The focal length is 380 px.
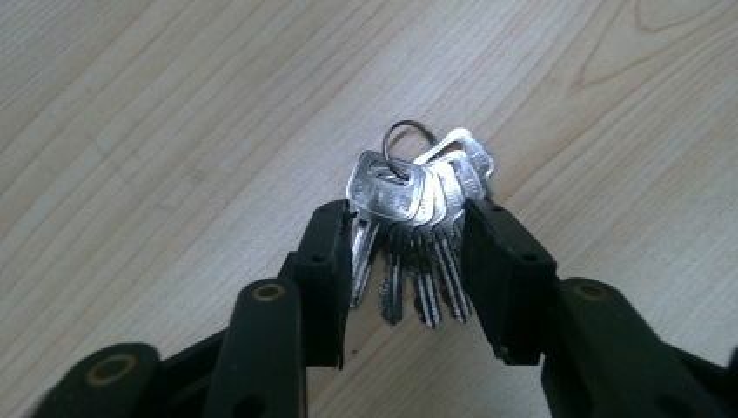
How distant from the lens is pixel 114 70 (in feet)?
0.45

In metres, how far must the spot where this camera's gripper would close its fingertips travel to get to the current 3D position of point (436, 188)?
0.02

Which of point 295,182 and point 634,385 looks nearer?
point 634,385

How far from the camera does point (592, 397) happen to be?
53 mm

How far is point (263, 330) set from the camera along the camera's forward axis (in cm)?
6.0

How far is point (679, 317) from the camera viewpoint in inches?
4.60

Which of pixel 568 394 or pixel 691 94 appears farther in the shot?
pixel 691 94

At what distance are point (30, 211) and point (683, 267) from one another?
222 millimetres

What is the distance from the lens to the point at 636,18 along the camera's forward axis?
4.97 inches

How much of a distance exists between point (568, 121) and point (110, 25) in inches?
6.58

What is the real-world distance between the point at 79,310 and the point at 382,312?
10.5 centimetres

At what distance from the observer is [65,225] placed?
13.3 centimetres

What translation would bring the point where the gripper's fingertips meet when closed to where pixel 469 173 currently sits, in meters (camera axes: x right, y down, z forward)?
(0.023, -0.019, 0.009)

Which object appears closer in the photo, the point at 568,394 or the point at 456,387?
the point at 568,394

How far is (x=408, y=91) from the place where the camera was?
12.9 centimetres

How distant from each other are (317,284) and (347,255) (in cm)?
2.1

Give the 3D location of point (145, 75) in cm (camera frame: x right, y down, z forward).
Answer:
(-8.1, -4.9, 13.6)

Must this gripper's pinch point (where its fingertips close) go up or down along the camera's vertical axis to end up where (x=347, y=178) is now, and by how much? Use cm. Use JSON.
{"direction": "up", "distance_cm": 1.8}

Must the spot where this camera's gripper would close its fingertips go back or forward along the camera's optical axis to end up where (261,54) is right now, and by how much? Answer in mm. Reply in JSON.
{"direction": "forward", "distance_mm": 20}

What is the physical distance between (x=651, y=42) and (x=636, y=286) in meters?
0.08

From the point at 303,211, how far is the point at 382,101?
0.151 feet

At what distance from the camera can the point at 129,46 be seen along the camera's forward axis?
0.14 meters

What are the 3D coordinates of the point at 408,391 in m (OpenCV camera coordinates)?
(0.012, 0.058, 0.121)

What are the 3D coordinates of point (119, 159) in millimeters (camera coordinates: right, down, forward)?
(-89, -18, 134)

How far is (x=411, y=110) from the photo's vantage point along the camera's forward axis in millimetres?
129
